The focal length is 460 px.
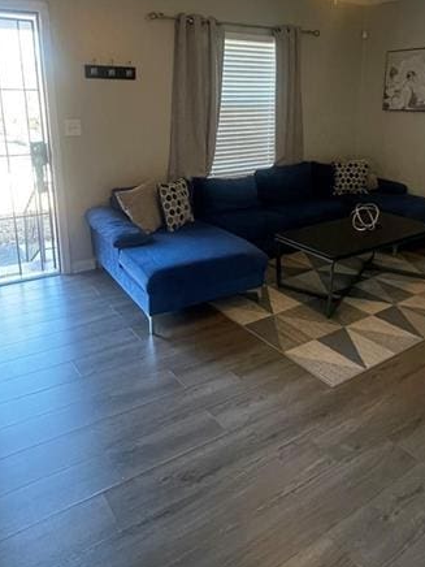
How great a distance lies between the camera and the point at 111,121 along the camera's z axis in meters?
3.92

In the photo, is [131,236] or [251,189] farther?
[251,189]

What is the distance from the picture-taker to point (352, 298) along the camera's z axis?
142 inches

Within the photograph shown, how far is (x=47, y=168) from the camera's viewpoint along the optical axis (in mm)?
3889

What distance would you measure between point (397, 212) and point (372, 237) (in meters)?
1.29

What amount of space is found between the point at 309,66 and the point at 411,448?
4235 mm

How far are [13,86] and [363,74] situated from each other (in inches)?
158

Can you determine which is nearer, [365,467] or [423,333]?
[365,467]

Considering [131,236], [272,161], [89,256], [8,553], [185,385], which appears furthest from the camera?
[272,161]

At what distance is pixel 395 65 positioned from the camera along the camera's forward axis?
489 cm

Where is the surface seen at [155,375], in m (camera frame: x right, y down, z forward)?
(-0.32, 0.51, 2.77)

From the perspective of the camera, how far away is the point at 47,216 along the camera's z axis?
4.43 metres

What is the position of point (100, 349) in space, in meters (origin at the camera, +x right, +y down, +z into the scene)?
(-0.70, 0.39, 3.03)

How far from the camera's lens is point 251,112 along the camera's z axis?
4667 mm

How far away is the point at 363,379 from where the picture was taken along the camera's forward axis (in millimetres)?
2686

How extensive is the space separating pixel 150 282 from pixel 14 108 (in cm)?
237

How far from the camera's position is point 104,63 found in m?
3.72

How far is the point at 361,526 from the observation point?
6.12ft

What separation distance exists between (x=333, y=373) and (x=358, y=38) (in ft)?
14.4

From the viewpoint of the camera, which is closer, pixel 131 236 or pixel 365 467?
pixel 365 467

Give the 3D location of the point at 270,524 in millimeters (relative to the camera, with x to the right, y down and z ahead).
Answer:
(230, 901, 1888)

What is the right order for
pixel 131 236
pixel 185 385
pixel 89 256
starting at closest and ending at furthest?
pixel 185 385
pixel 131 236
pixel 89 256

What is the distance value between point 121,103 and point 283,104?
1.86 m
